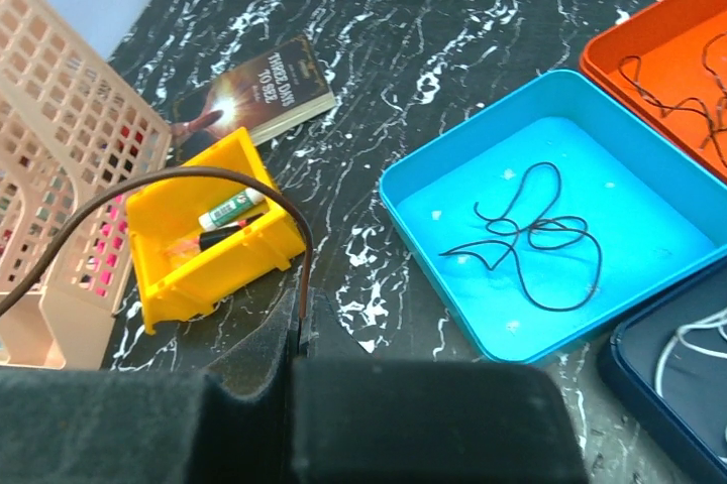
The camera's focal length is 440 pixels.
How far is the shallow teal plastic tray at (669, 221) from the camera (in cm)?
30.0
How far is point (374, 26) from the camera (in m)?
0.54
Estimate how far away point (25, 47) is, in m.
0.40
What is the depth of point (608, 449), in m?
0.28
